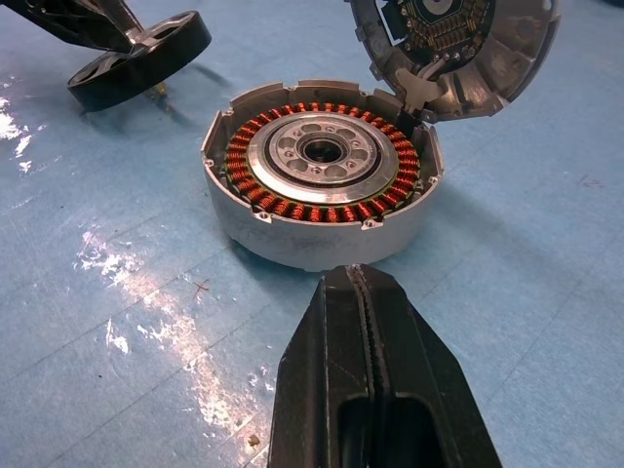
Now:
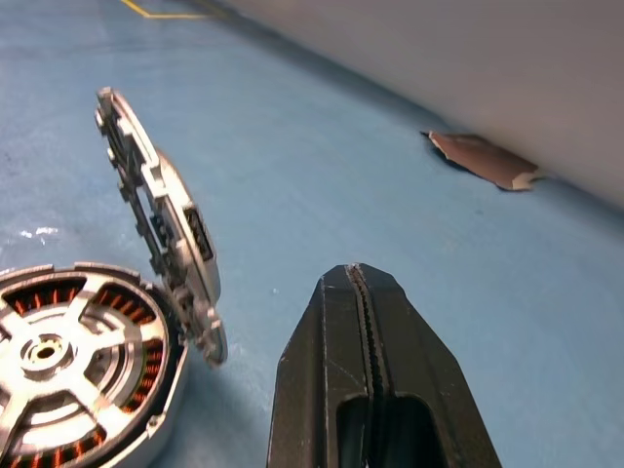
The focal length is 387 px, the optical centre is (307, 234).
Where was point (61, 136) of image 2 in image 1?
hidden
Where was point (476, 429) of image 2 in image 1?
on the gripper
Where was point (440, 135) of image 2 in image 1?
out of view
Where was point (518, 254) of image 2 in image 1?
out of view
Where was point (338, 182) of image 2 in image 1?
hidden
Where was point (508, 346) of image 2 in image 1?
out of view
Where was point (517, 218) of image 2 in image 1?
out of view
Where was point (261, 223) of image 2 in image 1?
hidden
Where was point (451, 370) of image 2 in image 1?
on the gripper
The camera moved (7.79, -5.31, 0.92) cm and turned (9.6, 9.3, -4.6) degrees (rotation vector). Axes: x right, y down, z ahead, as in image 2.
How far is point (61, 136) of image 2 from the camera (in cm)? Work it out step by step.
Same point in image 1: hidden, so can't triangulate
Depth by eye ≈ 34.3 cm
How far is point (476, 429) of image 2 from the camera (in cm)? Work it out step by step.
Same point in image 1: it moves with the camera, so can't triangulate
Depth by eye ≈ 5.7 cm
